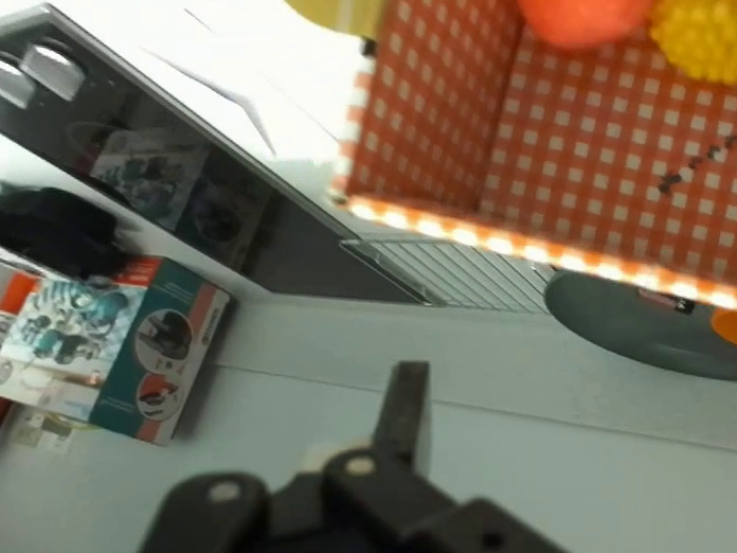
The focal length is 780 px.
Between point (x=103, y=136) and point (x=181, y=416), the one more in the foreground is point (x=103, y=136).
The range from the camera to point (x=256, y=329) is 1104 millimetres.
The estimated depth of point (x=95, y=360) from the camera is 1094 millimetres.
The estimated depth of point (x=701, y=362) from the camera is 679 millimetres.
